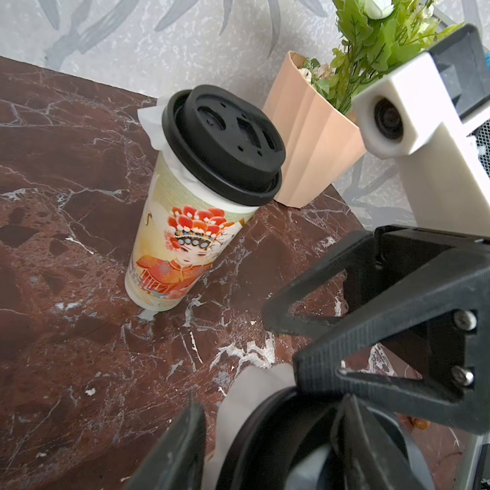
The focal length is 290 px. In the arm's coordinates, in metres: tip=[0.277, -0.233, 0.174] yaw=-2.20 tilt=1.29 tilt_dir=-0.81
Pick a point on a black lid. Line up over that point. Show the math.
Black lid: pixel (224, 140)
Where the gripper would land: (272, 415)
Gap right in the image ≈ -0.037 m
Gap up in the image ≈ 0.134 m
Image right, in the arm's axes = (cos(yaw), sin(yaw)) = (cos(-2.20), sin(-2.20)) = (-0.589, -0.808)
Image up, in the arm's axes = (-sin(yaw), cos(yaw)) = (0.808, -0.589)
Move = gap right · image right + gap up · image up = -0.037 · (-0.589, -0.808) + 0.134 · (0.808, -0.589) = (0.130, -0.049) m
Goal = tip + move = (0.277, -0.233) + (0.130, -0.049) = (0.407, -0.282) m
Distance to move = √(0.130² + (-0.049)²) = 0.139 m
Already lined up (within 0.02 m)? 0.139 ≥ 0.02, so no
